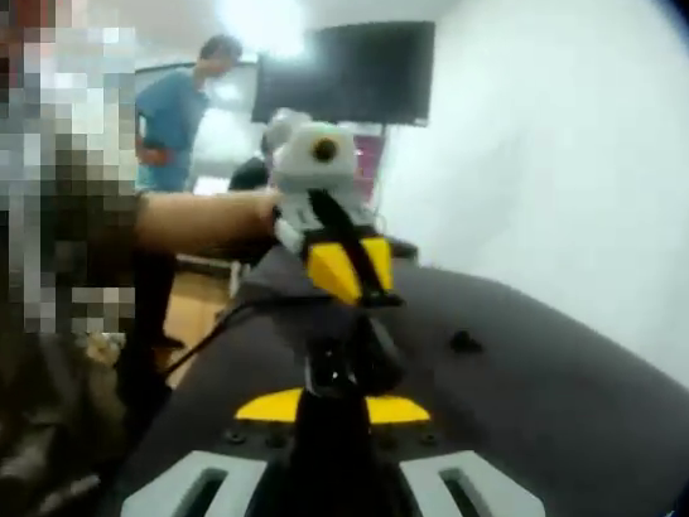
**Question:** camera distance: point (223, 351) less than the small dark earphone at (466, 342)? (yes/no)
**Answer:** yes

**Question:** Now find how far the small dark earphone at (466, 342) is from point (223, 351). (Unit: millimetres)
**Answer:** about 224 mm

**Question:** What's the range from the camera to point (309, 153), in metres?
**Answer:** about 0.226 m

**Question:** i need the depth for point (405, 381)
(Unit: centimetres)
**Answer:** about 16.6 cm

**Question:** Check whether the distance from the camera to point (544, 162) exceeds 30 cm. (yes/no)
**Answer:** yes

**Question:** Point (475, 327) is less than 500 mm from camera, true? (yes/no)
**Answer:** yes

